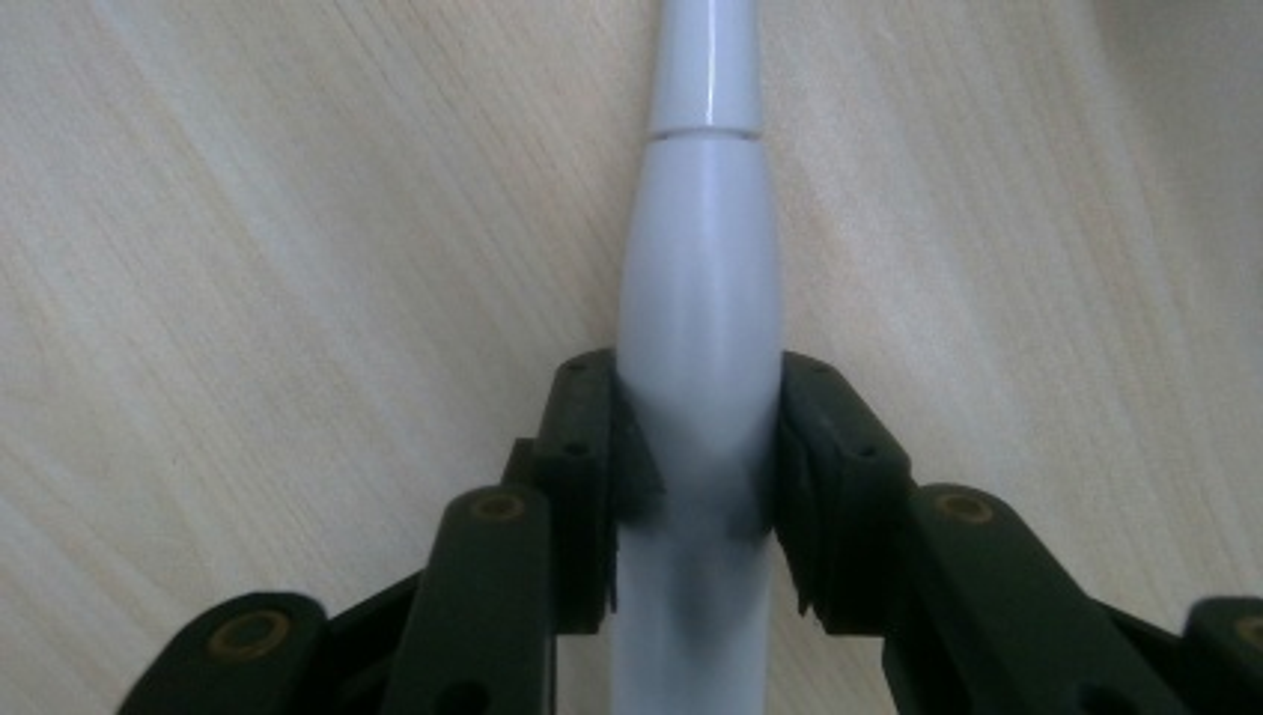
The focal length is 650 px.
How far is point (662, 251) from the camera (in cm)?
7.8
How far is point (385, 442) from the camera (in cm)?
11.2
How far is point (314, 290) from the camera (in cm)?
10.7
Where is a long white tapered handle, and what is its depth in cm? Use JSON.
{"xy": [701, 224], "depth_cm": 7.7}
